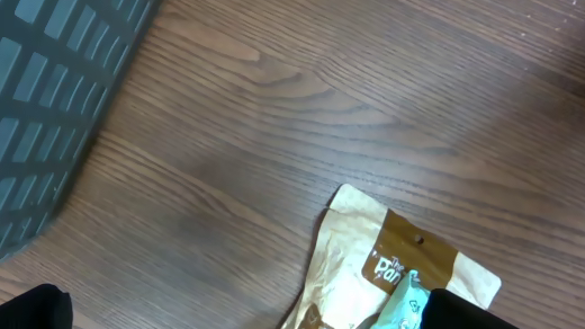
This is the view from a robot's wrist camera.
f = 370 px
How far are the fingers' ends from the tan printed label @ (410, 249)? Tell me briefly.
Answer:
I estimate 0.245 m.
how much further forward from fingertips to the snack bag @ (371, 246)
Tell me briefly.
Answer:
Around 0.166 m forward.
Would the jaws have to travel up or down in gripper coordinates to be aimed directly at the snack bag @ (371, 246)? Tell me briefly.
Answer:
Shift down.
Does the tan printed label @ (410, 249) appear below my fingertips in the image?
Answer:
No.
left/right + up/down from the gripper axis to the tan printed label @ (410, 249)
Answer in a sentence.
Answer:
Move the gripper 0.138 m to the right and 0.110 m down.
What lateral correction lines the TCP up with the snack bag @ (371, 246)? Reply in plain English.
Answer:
0.105 m to the right to line up with the snack bag @ (371, 246).
